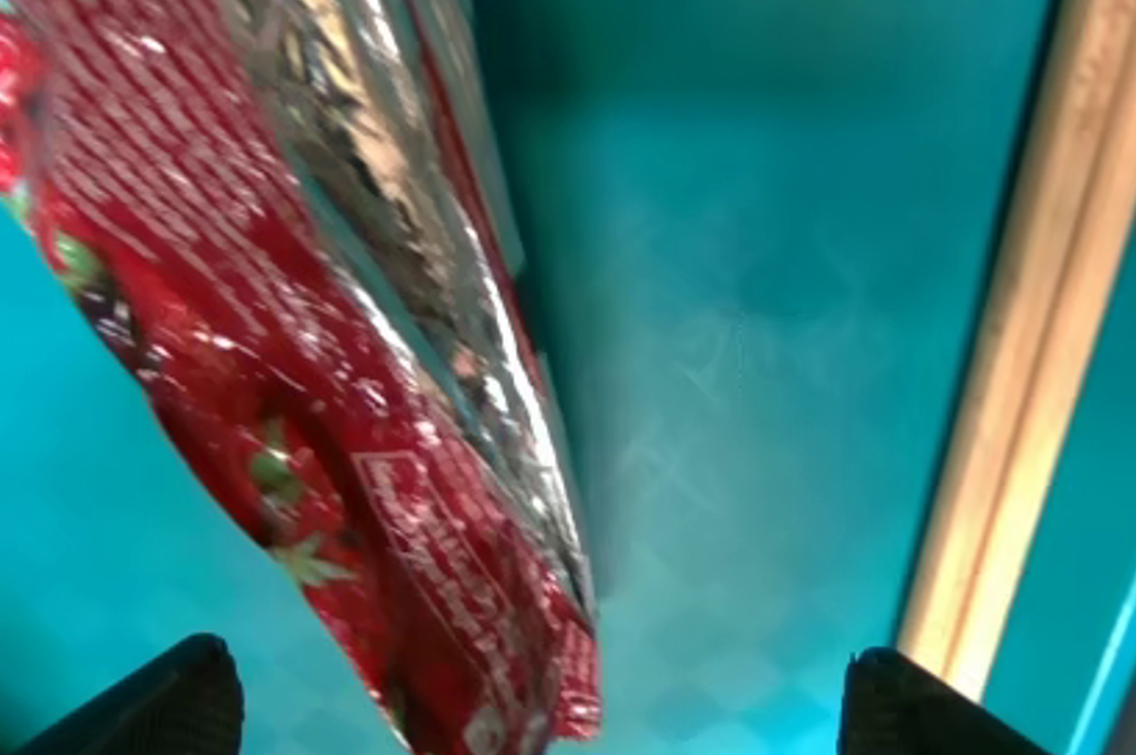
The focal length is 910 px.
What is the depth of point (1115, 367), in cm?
11.9
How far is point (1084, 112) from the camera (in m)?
0.109
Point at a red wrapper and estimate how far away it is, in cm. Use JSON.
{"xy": [290, 281], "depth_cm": 8.1}
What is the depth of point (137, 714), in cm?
7.4
